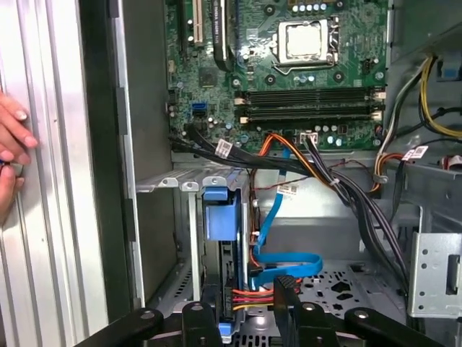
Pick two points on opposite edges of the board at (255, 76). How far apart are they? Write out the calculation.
Real size ≈ 24.5 cm
Edges: (167, 76), (385, 76)
Size in pixels = 385 - 167 = 218 px
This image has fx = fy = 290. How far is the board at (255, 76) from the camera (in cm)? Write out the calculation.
Depth = focal length · real size / size in pixels = 290 · 24.5 / 218 = 32.6 cm
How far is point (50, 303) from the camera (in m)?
0.424
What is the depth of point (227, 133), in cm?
33.8
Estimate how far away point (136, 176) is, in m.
0.242
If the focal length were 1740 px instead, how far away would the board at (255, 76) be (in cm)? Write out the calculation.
Depth = focal length · real size / size in pixels = 1740 · 24.5 / 218 = 195.6 cm
